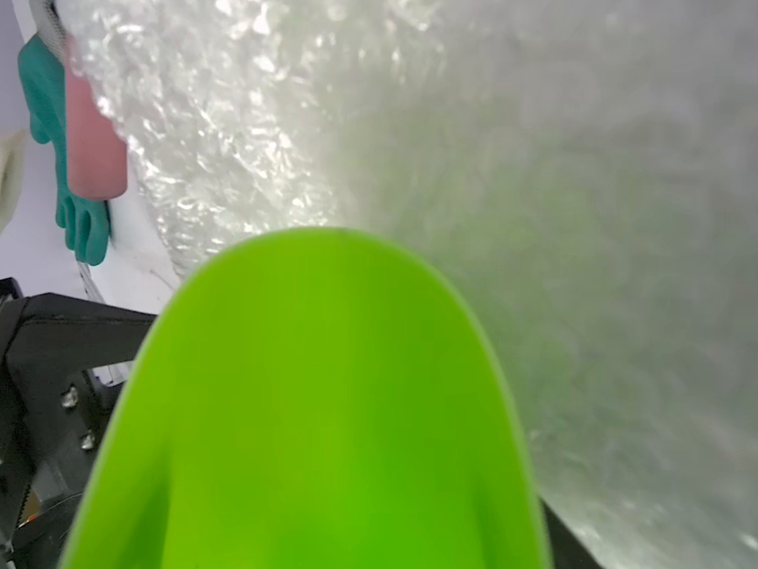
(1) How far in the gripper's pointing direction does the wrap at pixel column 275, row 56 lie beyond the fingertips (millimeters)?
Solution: approx. 44 mm
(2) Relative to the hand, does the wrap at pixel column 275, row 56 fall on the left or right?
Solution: left
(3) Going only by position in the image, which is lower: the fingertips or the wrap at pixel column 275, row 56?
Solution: the fingertips
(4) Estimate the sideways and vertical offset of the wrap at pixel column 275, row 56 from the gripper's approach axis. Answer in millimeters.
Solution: left 10 mm / up 77 mm
